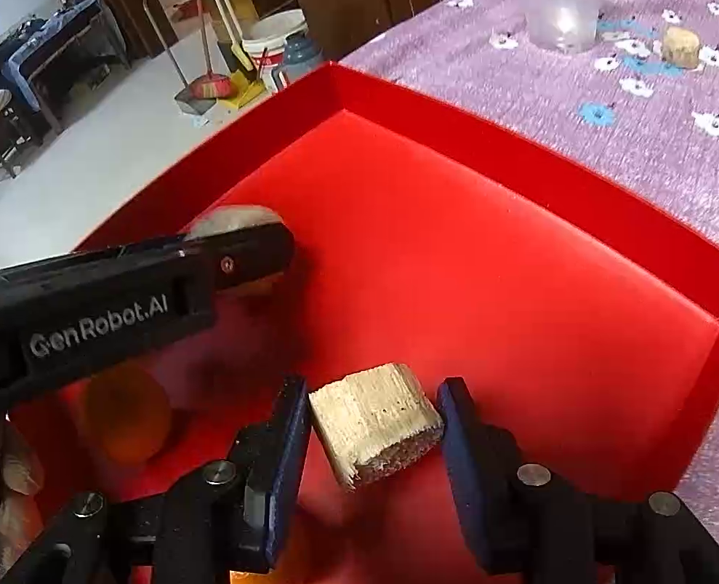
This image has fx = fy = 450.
**Question:** Which one's further back, the surface at (587,474) or the surface at (293,171)?
**Answer:** surface at (293,171)

**Question:** Which one's further back, the surface at (2,219) or the surface at (695,384)?
**Answer:** surface at (2,219)

**Question:** Which one's further back, the surface at (77,422) or the surface at (25,431)?
**Answer:** surface at (77,422)

**Question:** Report the depth value at the surface at (376,310). [inches]
**Answer:** 6.6

**Question:** how far away is the surface at (293,171) from the surface at (695,384)
[inches]
**Answer:** 8.1

**Question:** How far apart are the surface at (25,431) and the surface at (376,310) in real space, point to point (inches)?
**Answer:** 6.2

